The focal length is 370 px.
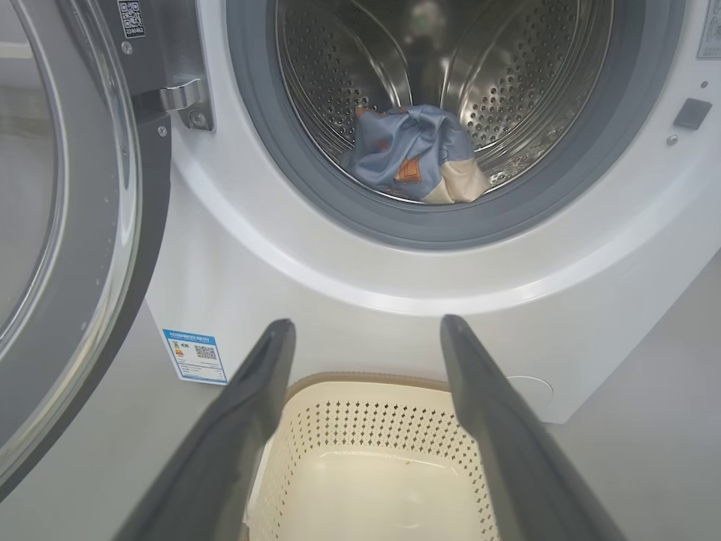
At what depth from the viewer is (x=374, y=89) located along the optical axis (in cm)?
54.3

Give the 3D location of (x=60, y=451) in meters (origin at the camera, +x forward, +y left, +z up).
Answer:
(0.452, 0.368, -0.223)

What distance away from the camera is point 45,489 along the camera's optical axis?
42.0 cm

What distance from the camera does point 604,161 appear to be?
0.922 feet

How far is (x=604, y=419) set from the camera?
53.3 cm

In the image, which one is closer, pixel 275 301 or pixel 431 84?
pixel 275 301

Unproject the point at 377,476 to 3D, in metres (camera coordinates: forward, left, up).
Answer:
(0.467, -0.022, -0.261)

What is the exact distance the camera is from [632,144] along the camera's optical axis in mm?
272

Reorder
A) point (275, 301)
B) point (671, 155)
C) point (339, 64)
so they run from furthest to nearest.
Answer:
1. point (339, 64)
2. point (275, 301)
3. point (671, 155)

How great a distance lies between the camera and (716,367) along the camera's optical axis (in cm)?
63.0

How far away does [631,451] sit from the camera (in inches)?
19.62

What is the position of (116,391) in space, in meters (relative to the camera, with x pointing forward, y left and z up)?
(0.519, 0.341, -0.168)

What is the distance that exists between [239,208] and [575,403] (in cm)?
48.5

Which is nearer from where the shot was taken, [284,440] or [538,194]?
[538,194]

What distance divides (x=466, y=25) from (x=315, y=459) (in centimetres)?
62.4

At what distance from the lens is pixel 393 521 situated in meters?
0.430

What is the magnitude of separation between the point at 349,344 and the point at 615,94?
0.344 metres

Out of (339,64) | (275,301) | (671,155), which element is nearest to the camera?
(671,155)

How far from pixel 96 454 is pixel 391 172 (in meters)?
0.491

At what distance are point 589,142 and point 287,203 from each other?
258 mm

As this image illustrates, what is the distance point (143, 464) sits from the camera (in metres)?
0.451

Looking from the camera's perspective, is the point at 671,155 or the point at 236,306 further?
the point at 236,306

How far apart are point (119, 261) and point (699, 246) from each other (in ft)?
1.426
